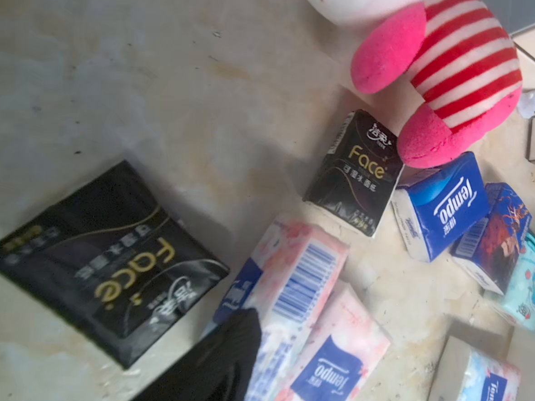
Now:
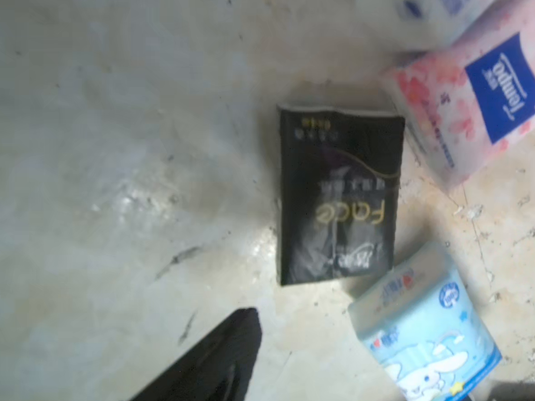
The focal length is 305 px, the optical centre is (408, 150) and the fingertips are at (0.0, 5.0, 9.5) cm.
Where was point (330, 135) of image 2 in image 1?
out of view
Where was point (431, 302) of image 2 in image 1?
out of view
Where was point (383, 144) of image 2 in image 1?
out of view
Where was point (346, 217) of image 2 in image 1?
out of view
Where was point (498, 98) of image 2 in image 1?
[325, 388]
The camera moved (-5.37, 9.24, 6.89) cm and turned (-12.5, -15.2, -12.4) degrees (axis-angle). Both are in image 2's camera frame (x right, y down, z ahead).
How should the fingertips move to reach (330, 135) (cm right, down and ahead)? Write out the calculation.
Match in image 1: out of view, so can't triangulate
Estimated depth ≈ 10.9 cm
Right of the camera = (x - centre x) * depth / focal length = (330 - 408) * 10.9 / 305 = -2.8 cm
Down from the camera = (y - centre y) * depth / focal length = (135 - 150) * 10.9 / 305 = -0.5 cm
Offset = (right, down, depth) - fingertips = (-2.8, -0.5, 10.9) - (0.0, 5.0, 9.5) = (-2.8, -5.5, 1.4) cm
Is that point where the fingertips would close? no
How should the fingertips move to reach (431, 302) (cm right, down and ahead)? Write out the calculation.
Match in image 1: out of view, so can't triangulate
Estimated depth ≈ 13.3 cm
Right of the camera ≈ 1.0 cm
Down from the camera ≈ 6.2 cm
Offset = (right, down, depth) - fingertips = (1.0, 6.2, 13.3) - (0.0, 5.0, 9.5) = (1.0, 1.2, 3.8) cm
Is that point where the fingertips would close? no
